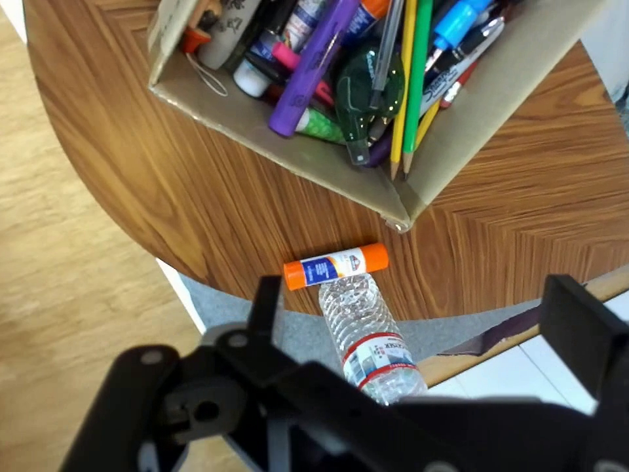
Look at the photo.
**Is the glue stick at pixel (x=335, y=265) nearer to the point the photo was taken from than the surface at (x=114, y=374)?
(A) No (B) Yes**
(A) No

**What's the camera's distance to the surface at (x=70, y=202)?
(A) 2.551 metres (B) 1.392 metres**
(B) 1.392 metres

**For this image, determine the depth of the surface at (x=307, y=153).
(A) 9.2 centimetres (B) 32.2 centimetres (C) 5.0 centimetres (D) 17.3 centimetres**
(B) 32.2 centimetres

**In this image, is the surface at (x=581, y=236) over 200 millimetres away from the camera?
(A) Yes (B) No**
(A) Yes

